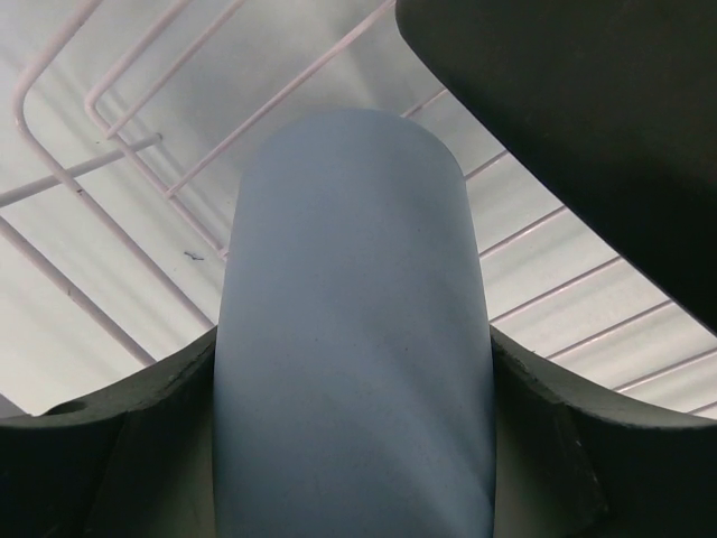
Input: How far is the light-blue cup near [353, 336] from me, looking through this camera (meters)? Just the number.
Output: 0.09
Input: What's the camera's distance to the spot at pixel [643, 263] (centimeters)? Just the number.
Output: 9
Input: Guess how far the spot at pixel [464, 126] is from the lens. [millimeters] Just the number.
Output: 169
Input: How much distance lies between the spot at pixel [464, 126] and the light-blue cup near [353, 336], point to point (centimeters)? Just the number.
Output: 11
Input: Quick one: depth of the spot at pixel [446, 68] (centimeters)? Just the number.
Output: 11
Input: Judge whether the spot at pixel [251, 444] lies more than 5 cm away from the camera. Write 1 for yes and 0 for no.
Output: 1
